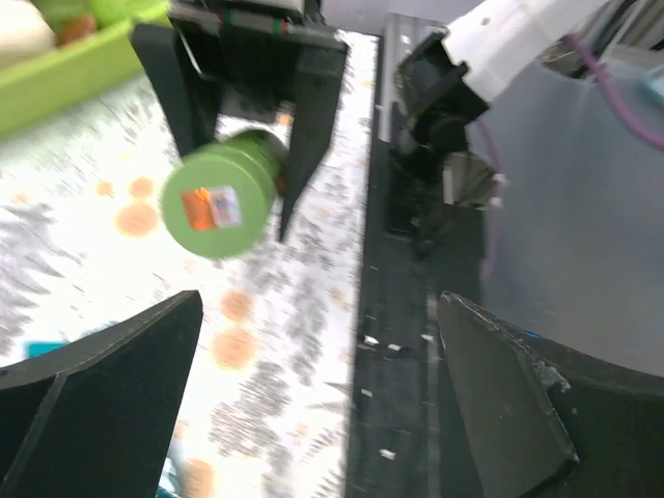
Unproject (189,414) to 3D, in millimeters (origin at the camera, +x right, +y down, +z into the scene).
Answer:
(-112, 135, 338)

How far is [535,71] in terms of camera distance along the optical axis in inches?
23.94

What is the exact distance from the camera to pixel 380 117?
521 millimetres

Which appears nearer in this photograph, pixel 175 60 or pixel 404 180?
pixel 175 60

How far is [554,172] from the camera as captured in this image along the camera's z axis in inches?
20.30

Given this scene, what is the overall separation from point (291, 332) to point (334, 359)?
0.047 meters

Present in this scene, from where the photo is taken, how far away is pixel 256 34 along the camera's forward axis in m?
0.184

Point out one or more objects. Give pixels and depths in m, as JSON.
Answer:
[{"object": "jar", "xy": [220, 202], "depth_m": 0.183}]

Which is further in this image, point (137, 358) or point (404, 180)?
point (404, 180)

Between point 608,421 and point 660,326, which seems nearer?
point 608,421

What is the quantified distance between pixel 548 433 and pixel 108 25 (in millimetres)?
561

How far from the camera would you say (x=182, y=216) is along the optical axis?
0.609 ft

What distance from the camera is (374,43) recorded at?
0.591 m

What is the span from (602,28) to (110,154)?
66.4 centimetres

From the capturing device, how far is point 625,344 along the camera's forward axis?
0.417 metres

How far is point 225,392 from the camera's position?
34.9 cm

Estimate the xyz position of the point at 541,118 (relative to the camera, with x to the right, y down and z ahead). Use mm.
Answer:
(301, -186, 559)

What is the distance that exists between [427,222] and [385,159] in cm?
10.1
